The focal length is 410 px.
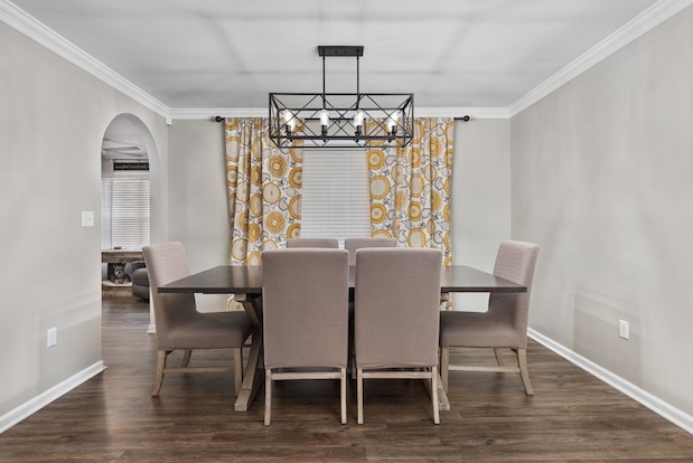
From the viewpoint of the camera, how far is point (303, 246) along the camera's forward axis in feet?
12.0

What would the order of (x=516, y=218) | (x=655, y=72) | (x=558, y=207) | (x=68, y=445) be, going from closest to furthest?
(x=68, y=445), (x=655, y=72), (x=558, y=207), (x=516, y=218)

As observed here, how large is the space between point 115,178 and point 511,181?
252 inches

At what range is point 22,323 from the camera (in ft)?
7.80

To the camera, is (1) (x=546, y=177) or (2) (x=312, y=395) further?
(1) (x=546, y=177)

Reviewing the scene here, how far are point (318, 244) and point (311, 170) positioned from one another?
1.14 metres

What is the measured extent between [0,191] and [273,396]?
197cm

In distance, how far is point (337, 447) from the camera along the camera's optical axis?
202 centimetres

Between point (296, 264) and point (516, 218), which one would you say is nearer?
point (296, 264)

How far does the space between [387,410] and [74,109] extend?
2.93 metres

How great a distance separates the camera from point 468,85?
12.0ft

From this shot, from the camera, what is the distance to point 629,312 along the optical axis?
268cm

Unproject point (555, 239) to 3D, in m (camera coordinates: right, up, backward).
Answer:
(1.82, -0.07, -3.58)

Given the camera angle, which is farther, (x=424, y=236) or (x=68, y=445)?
(x=424, y=236)

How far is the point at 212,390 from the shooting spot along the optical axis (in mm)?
2732

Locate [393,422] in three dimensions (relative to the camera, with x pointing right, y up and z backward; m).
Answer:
(0.26, -1.06, -2.28)

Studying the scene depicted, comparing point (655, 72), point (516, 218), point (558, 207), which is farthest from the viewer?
point (516, 218)

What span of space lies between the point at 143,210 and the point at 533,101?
20.4ft

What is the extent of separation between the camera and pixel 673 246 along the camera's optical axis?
7.63 feet

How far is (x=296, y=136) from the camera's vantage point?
282cm

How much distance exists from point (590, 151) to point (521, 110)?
1.26 metres

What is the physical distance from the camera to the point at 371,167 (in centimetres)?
442

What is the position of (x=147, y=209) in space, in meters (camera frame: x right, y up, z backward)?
(-3.47, 0.38, -7.04)
